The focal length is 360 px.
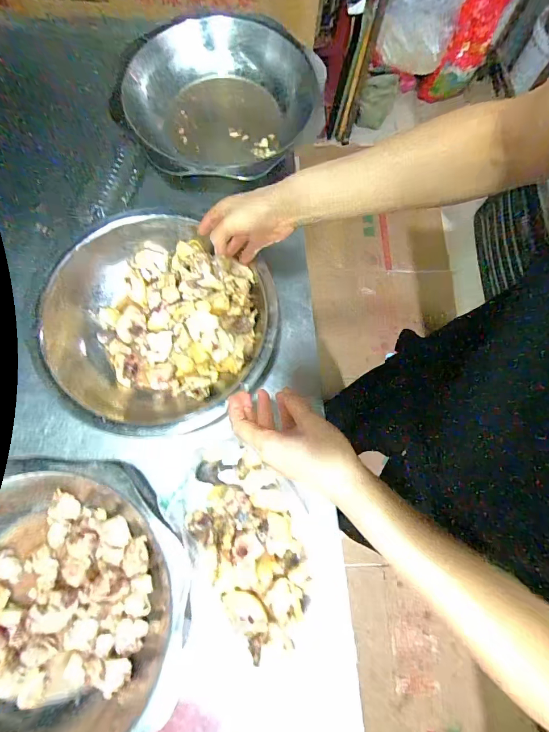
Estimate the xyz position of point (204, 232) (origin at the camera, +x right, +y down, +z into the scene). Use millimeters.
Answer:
(-96, -185, 501)

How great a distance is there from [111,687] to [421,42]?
2521mm

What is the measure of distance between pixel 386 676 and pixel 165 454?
1.15 meters

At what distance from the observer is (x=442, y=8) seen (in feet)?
5.59

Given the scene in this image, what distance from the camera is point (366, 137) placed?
1963 mm

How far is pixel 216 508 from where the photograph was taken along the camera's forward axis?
50.0 cm

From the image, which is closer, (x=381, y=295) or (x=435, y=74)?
(x=381, y=295)

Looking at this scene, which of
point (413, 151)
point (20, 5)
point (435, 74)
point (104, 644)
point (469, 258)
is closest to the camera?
point (413, 151)

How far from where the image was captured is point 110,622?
0.46 metres

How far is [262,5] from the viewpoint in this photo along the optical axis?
1210mm

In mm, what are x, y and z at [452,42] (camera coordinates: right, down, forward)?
(887, -1614, 1809)

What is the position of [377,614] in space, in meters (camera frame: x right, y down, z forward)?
(0.357, 0.866, 1.261)

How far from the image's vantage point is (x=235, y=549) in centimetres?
46.7

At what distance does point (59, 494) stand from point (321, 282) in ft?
4.28

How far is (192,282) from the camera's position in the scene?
0.52 m

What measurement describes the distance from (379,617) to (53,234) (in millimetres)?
1473

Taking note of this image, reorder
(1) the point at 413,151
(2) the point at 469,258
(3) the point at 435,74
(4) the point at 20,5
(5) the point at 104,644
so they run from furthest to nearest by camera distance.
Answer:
(3) the point at 435,74 > (2) the point at 469,258 > (4) the point at 20,5 > (5) the point at 104,644 > (1) the point at 413,151

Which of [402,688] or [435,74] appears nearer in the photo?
[402,688]

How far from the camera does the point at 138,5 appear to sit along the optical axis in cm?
118.8

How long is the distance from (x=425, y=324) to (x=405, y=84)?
4.213 ft

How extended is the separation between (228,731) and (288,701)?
0.10 meters

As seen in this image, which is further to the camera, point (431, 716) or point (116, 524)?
point (431, 716)

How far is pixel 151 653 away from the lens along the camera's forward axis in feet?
1.52
